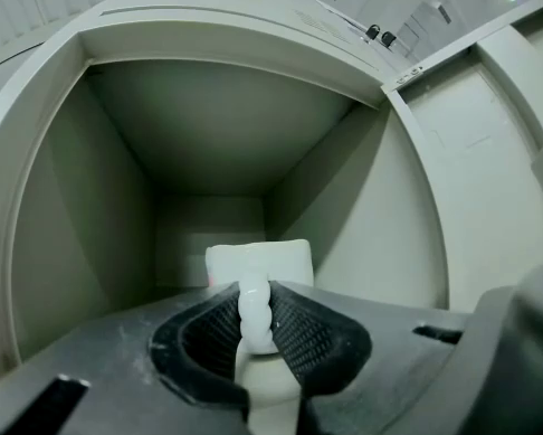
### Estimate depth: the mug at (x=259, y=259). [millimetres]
Approx. 131 mm

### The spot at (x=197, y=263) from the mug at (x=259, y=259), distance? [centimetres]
Approx. 31.0 cm

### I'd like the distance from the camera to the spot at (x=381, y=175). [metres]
Approx. 0.157 m

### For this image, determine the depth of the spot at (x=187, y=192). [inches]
Approx. 14.7 in

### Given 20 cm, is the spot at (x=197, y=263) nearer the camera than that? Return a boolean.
False

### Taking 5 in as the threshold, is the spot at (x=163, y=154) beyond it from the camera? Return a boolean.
True

